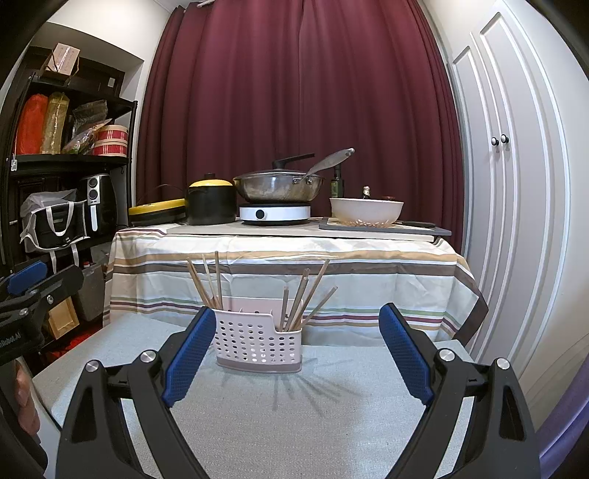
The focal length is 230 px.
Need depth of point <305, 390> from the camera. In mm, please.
Close to 369 mm.

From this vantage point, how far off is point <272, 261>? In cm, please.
Roughly 58.7 cm.

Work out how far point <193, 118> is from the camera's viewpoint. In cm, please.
Depth: 102.7 cm.

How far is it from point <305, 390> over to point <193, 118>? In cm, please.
Somewhere around 134.1 cm.

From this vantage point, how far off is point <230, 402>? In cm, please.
32.9 cm, roughly.

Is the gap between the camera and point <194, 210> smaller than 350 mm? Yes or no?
No

